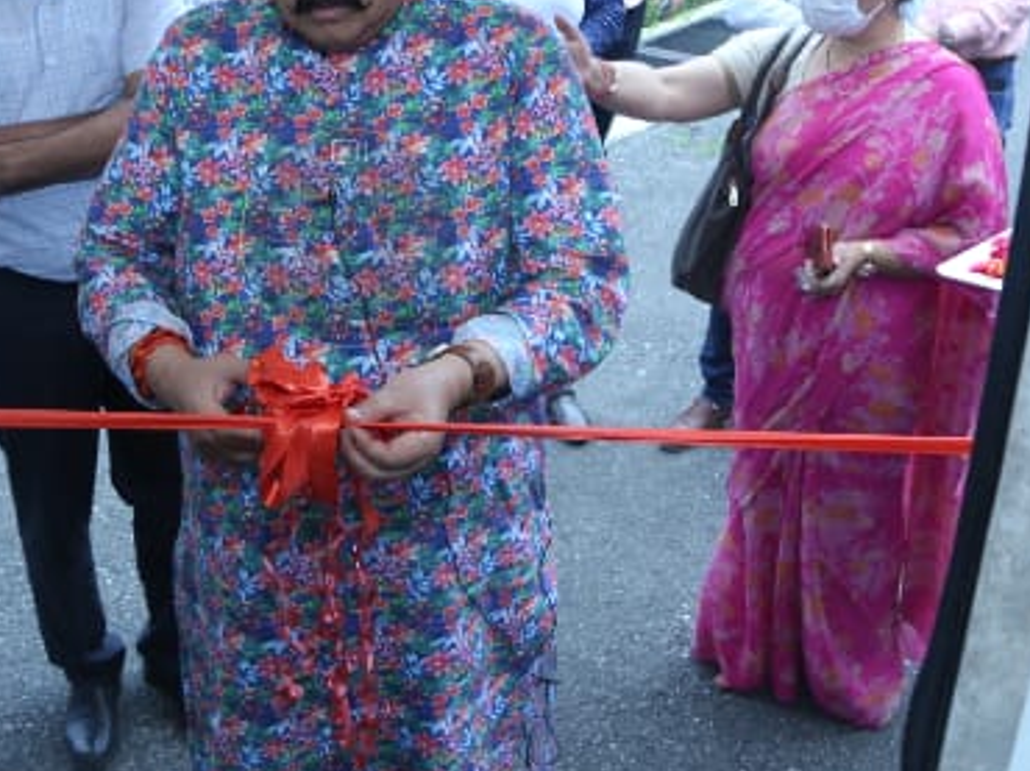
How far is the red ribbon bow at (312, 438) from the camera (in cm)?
170.8
